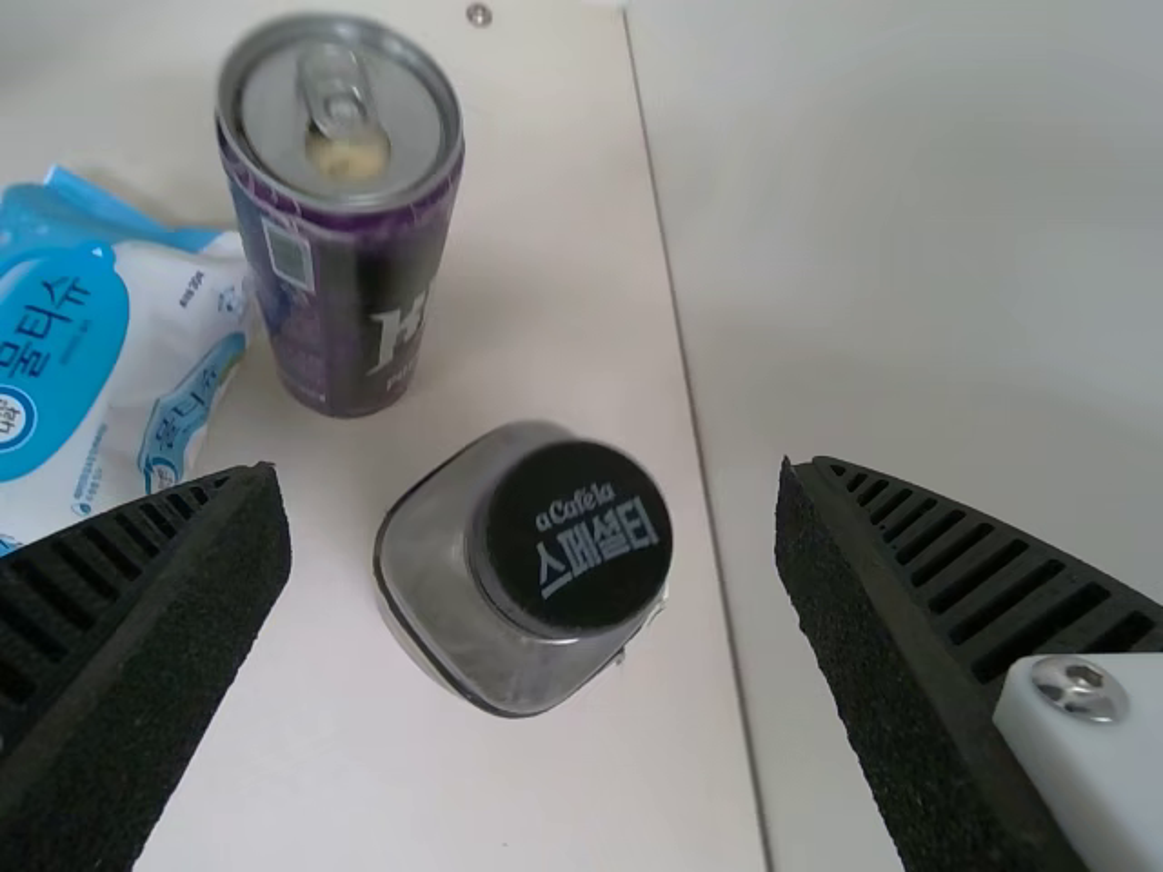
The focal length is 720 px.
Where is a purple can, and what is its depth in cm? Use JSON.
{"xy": [340, 140], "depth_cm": 16.2}
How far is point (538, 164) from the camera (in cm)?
36.1
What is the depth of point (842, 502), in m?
0.10
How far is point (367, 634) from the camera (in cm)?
27.4
